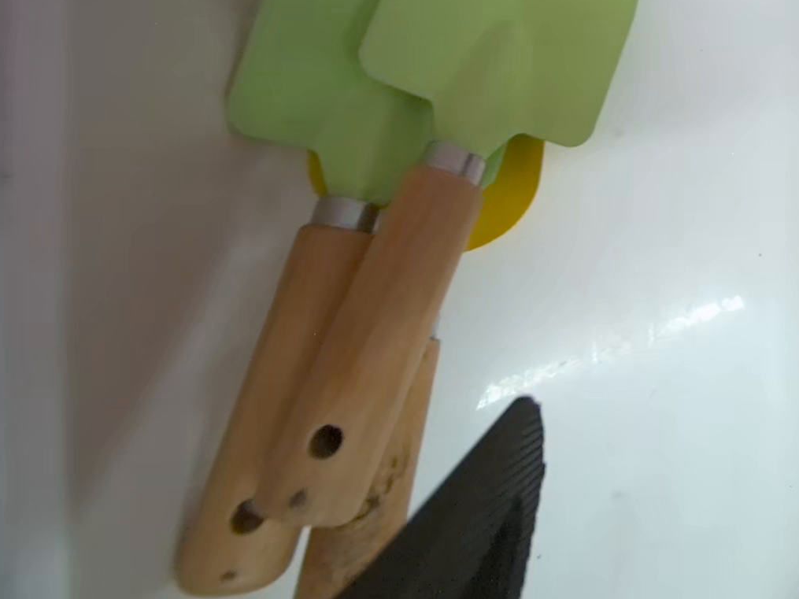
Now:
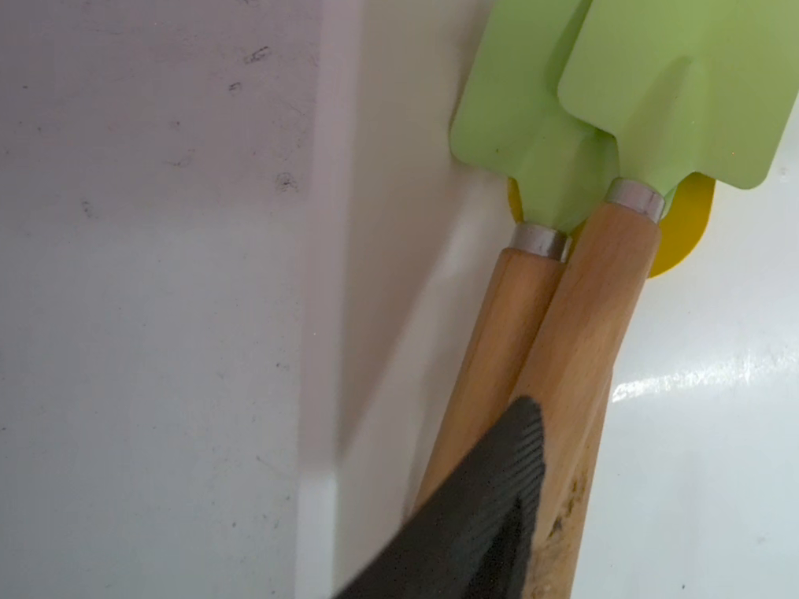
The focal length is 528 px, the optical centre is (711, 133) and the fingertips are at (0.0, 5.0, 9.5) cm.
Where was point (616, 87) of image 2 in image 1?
[429, 51]
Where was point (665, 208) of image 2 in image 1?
[489, 175]
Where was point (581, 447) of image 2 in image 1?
[393, 421]
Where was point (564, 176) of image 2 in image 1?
[374, 146]
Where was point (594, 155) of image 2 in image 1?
[409, 123]
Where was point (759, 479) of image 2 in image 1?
[608, 436]
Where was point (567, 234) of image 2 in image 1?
[379, 206]
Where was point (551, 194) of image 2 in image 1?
[359, 165]
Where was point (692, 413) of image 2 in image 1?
[532, 378]
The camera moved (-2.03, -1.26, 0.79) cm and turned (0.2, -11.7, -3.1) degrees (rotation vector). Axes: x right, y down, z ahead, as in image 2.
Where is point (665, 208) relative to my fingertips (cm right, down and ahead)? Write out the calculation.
Same point in image 1: (489, 175)
Lens distortion: small
Without the rotation = (489, 175) rotated by (-0.2, 11.7, 3.1) degrees = (605, 166)
Parallax in x = 605 - 665 = -60 px
Pixels from centre = 605 - 711 = -106 px
Depth = (focal length * move right - pixels from centre * move ahead) / parallax = (528 * (-2.03) - (-106) * 0.79) / (-60) = (-1071.84 - (-83.74)) / (-60) = -988.1 / (-60) = 16.5 cm
Right of the camera = (x - centre x) * depth / focal length = (665 - 711) * 16.5 / 528 = -1.4 cm
Down from the camera = (y - centre y) * depth / focal length = (208 - 133) * 16.5 / 528 = 2.3 cm
From the fingertips = (right, down, depth) - fingertips = (-1.4, 2.3, 16.5) - (0.0, 5.0, 9.5) = (-1.4, -2.7, 7.0) cm
Would the fingertips close on that exact spot? no
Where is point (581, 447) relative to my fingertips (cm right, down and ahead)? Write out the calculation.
Same point in image 1: (393, 421)
Lens distortion: small
Without the rotation = (393, 421) rotated by (-0.2, 11.7, 3.1) degrees = (512, 383)
Parallax in x = 512 - 581 = -69 px
Pixels from centre = 512 - 711 = -199 px
Depth = (focal length * move right - pixels from centre * move ahead) / parallax = (528 * (-2.03) - (-199) * 0.79) / (-69) = (-1071.84 - (-157.21)) / (-69) = -914.63 / (-69) = 13.3 cm
Right of the camera ≈ -3.3 cm
Down from the camera ≈ 7.5 cm
From the fingertips = (right, down, depth) - fingertips = (-3.3, 7.5, 13.3) - (0.0, 5.0, 9.5) = (-3.3, 2.5, 3.8) cm
Would the fingertips close on that exact spot? no
